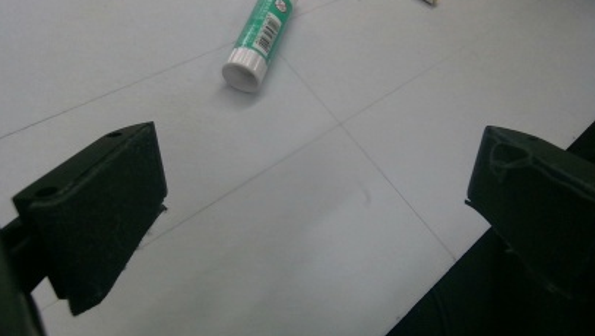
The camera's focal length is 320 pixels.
The spot at column 551, row 108 is at a depth of 25.0 cm.
The straight-line distance between the spot at column 418, row 136 and the spot at column 437, row 298 is 10.2 cm.
The spot at column 446, row 114 lies at a distance from the spot at column 312, row 44 of about 11.0 cm.
The z-distance from the camera to the spot at column 446, row 114 is 22.8 cm.
